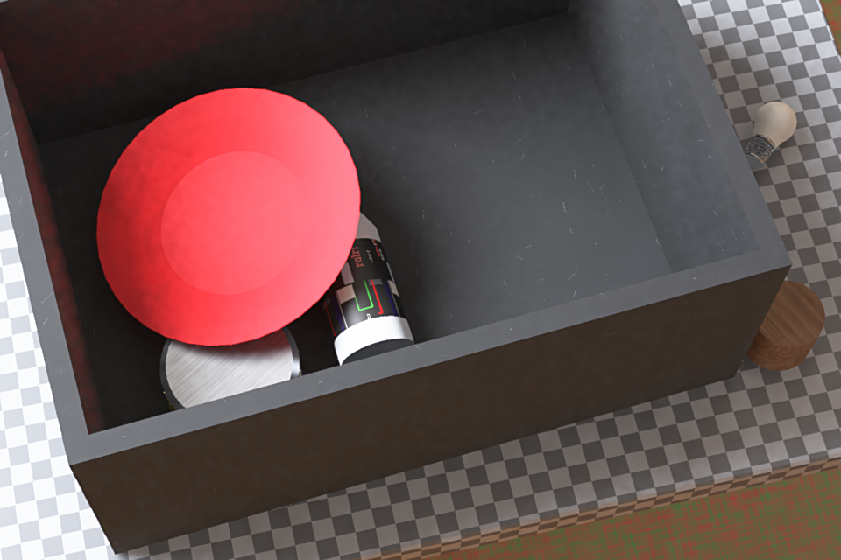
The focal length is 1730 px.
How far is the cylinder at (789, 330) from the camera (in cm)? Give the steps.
Actual size ≈ 5.7 cm
Edges: (769, 369), (811, 289)
Apparent size = √((811 - 769)² + (369 - 289)²) = 90 px
Depth = focal length · actual size / apparent size = 1730 · 5.7 / 90 = 109.6 cm
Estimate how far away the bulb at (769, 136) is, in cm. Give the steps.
Actual size ≈ 2.2 cm
Edges: (754, 122), (779, 145)
Apparent size = √((779 - 754)² + (145 - 122)²) = 34 px
Depth = focal length · actual size / apparent size = 1730 · 2.2 / 34 = 111.9 cm
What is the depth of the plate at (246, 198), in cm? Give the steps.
Actual size ≈ 16.9 cm
Edges: (131, 313), (325, 120)
Apparent size = √((325 - 131)² + (313 - 120)²) = 274 px
Depth = focal length · actual size / apparent size = 1730 · 16.9 / 274 = 106.7 cm
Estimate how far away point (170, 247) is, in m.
1.086
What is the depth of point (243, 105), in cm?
109.4
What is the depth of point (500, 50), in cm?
118.7
